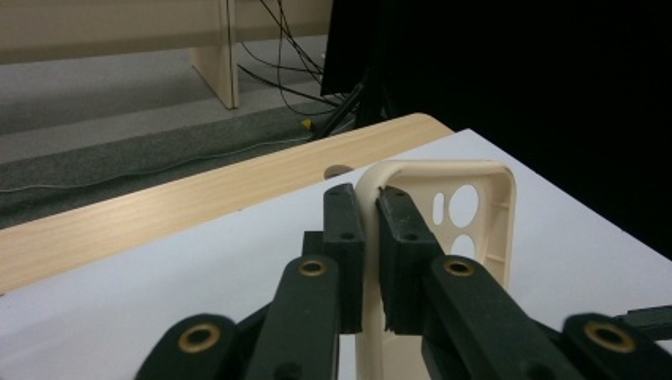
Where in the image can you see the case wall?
[368, 262]

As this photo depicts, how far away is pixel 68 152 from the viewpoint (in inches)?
52.15

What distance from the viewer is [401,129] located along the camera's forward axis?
22.60 inches

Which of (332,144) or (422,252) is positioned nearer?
(422,252)

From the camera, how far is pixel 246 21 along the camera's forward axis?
147.4cm

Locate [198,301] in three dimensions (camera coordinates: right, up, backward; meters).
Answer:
(-0.115, -0.093, -0.288)

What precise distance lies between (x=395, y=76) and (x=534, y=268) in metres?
1.182

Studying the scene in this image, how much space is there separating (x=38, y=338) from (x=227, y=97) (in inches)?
61.59

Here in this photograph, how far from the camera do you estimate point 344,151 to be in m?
0.507

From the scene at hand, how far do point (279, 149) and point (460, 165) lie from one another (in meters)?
1.400

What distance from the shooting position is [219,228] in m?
0.347

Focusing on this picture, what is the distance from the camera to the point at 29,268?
0.313m

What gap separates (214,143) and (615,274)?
1.420 metres

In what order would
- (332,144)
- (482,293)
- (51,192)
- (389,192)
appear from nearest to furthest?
(482,293), (389,192), (332,144), (51,192)

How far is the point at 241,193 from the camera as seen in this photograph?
41.7 centimetres

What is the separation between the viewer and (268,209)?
0.376m

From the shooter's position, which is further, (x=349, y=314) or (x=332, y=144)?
(x=332, y=144)

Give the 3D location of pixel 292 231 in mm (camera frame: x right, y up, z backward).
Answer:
(-44, -43, -357)
